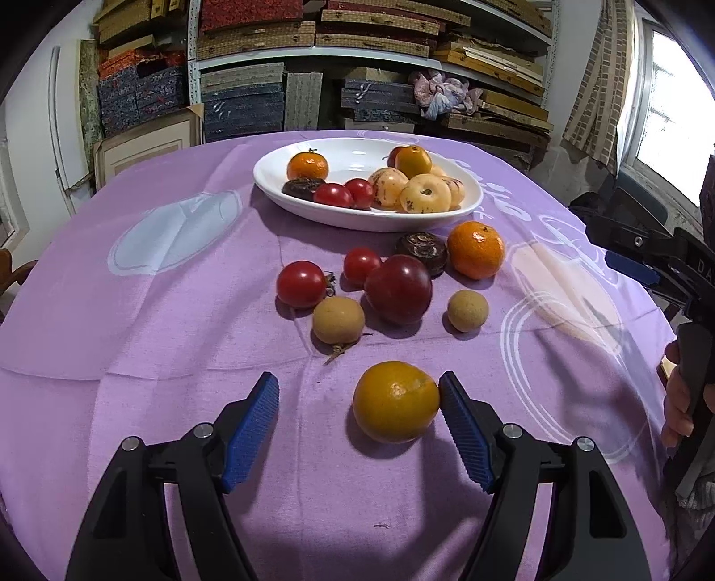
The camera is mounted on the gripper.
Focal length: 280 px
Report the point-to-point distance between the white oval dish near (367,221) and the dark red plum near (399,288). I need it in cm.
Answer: about 7.7 centimeters
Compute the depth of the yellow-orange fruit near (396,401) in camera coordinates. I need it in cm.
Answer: about 10.0 centimeters
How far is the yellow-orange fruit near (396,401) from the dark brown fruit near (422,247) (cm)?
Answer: about 12.8 centimeters
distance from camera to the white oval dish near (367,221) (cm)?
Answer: about 20.1 centimeters
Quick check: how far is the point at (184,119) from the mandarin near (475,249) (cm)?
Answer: about 131.0 centimeters
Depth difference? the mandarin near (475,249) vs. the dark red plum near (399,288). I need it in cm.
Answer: about 3.6 centimeters
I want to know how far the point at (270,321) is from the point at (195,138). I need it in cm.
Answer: about 123.4 centimeters
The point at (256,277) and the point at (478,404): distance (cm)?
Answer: about 16.4 centimeters
